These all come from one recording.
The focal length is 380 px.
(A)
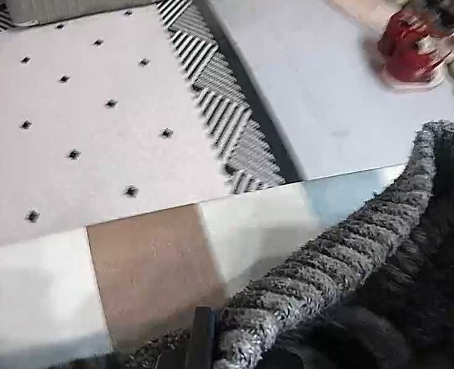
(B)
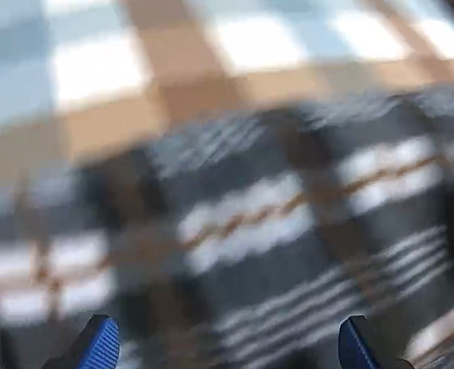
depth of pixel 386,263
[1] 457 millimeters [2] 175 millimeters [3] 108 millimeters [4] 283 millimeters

2

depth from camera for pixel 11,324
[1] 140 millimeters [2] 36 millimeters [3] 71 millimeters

1

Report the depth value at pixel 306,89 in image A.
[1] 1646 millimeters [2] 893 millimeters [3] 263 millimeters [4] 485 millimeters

2

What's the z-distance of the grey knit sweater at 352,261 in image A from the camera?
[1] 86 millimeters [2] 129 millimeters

2

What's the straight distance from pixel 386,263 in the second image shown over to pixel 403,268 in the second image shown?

10 millimeters

